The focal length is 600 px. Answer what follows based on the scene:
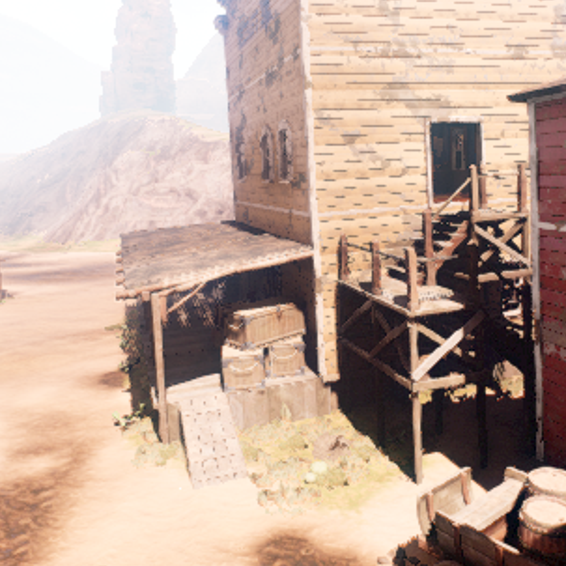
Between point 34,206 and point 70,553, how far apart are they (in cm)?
6657

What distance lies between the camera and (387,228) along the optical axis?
49.2 ft

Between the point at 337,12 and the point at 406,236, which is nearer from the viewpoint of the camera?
the point at 337,12

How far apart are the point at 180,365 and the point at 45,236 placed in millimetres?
51882

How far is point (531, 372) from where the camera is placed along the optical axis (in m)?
12.1

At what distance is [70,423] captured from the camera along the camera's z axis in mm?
16216

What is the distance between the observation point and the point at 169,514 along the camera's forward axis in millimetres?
11683

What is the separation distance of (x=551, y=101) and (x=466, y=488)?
5.97m

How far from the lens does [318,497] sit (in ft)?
38.5

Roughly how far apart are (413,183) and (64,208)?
60.4 m

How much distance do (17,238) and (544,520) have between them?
67687mm

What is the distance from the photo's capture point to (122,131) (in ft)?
243

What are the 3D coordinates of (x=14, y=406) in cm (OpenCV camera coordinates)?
(-734, 324, 1767)

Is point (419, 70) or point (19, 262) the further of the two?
point (19, 262)

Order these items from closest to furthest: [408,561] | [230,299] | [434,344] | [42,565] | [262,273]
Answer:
1. [408,561]
2. [42,565]
3. [434,344]
4. [262,273]
5. [230,299]

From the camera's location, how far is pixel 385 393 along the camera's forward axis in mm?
15872

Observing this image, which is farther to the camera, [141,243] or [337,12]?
[141,243]

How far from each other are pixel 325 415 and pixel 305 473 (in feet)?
9.69

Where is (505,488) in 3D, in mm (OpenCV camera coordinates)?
(3134, 2812, 8570)

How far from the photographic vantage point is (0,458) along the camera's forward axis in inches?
572

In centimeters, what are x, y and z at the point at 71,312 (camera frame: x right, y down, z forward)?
(-975, 117, 2915)

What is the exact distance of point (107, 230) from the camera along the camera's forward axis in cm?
5869

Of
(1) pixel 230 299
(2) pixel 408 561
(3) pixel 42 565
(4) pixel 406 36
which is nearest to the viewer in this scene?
(2) pixel 408 561
